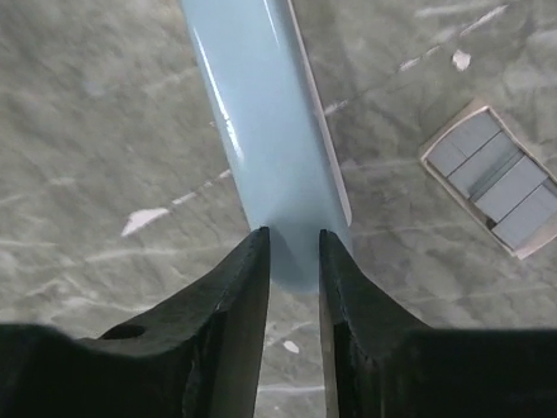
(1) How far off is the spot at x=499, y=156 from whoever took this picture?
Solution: 17.6 cm
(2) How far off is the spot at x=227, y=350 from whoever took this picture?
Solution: 9.5 cm
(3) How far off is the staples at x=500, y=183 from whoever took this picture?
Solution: 17.5 cm
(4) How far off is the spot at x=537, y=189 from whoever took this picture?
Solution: 17.4 cm
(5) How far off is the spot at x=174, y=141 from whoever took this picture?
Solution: 19.5 cm
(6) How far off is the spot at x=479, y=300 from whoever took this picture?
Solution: 21.1 cm
